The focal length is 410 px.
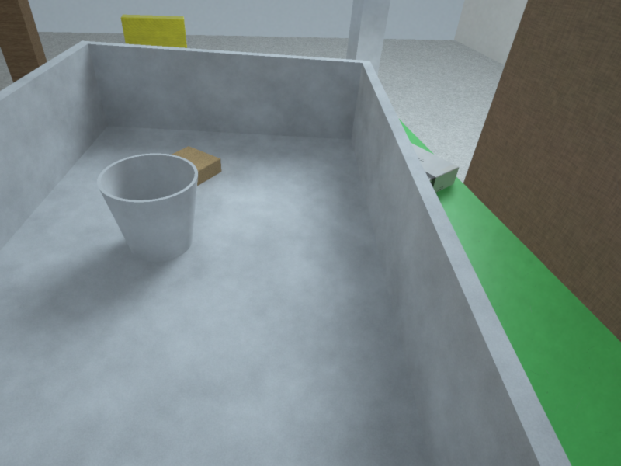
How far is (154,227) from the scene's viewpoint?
36.5 cm

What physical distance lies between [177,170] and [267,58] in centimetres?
25.2

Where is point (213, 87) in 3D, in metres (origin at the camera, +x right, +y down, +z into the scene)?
(-0.141, -0.211, 0.593)

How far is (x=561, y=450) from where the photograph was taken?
16.4 cm

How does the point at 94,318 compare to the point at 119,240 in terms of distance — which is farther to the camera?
the point at 119,240

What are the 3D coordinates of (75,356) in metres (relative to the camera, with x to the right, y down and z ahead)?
(-0.179, 0.094, 0.312)

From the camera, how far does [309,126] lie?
635 mm

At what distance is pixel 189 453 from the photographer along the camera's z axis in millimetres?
264

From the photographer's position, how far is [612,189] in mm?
618

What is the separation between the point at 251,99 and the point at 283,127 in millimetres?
64

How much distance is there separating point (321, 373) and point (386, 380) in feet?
0.164

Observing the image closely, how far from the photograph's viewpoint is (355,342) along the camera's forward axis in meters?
0.342

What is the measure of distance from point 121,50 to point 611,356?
660mm

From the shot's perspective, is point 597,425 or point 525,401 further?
point 597,425

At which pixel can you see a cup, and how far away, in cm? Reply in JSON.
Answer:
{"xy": [155, 218], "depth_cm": 35.8}

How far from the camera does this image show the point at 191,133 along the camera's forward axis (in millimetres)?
626

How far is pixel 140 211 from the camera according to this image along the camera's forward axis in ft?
1.144

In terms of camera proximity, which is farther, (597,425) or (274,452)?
(597,425)
